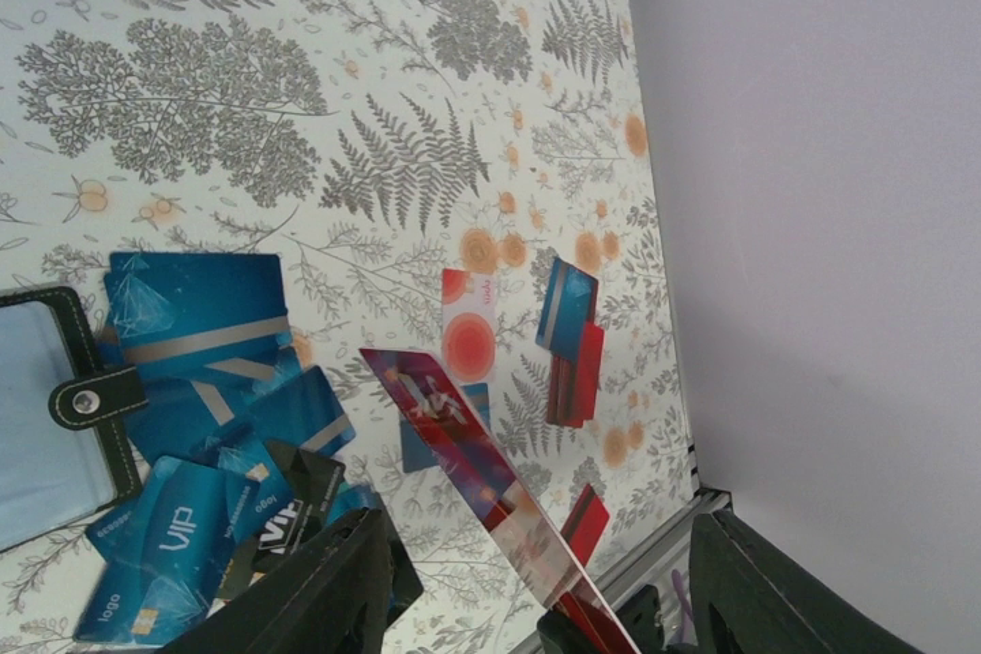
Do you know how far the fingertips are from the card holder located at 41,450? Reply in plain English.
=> 26.5 centimetres, roughly.
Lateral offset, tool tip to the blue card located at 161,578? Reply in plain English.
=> Approximately 18.7 centimetres to the left.
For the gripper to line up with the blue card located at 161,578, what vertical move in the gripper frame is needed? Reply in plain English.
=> Estimate: 16.4 centimetres down.
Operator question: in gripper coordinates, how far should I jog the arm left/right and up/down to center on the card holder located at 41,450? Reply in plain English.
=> The gripper should go 21.5 centimetres to the left and 8.3 centimetres down.
